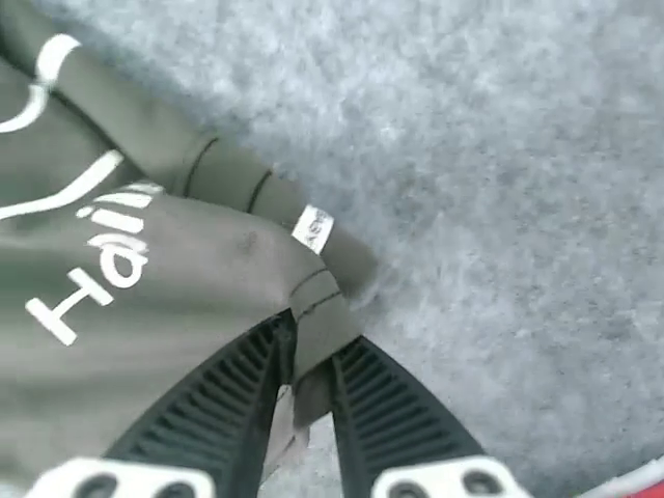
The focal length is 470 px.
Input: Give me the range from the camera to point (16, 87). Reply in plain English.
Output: That's 13.4 cm.
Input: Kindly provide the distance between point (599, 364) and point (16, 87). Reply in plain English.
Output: Around 22.1 cm.
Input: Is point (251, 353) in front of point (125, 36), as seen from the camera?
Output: Yes.
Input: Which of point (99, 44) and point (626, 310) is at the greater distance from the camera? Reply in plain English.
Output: Point (626, 310) is more distant.
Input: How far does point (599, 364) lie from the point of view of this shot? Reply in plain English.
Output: It's roughly 18.5 cm from the lens.
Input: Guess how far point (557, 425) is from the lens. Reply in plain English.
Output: Around 19.6 cm.
